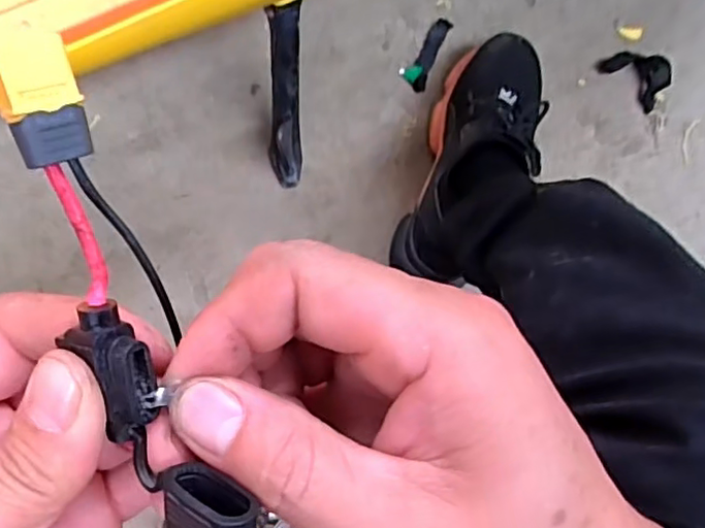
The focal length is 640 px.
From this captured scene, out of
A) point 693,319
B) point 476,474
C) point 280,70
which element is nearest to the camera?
point 476,474

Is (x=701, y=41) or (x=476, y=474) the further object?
(x=701, y=41)

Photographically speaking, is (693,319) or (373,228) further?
(373,228)

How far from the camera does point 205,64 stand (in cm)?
69.7

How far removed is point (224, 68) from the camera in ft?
2.29

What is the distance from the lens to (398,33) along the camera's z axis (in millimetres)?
753

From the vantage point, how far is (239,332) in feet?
0.48

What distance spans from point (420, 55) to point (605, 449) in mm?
538

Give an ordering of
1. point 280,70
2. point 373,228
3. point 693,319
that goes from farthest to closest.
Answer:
1. point 373,228
2. point 280,70
3. point 693,319

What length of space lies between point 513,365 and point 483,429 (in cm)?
1.5

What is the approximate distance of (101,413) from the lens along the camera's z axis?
0.452 ft

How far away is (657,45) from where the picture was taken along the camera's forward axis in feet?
2.71

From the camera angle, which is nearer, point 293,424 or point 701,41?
point 293,424

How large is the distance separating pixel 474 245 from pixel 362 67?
28.4cm

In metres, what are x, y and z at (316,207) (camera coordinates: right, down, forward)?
(-0.040, -0.053, 0.679)

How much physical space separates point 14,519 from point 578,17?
817 mm

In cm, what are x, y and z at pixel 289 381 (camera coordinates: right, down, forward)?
(-1.7, 3.2, 16.9)

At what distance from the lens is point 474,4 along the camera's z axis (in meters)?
0.78

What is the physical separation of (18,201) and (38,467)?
0.55 meters

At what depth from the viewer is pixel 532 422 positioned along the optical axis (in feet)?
0.44

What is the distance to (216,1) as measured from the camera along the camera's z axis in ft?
1.52

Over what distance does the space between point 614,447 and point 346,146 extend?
0.47m

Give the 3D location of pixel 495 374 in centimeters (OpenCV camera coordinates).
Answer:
(2.9, 2.4, 13.4)
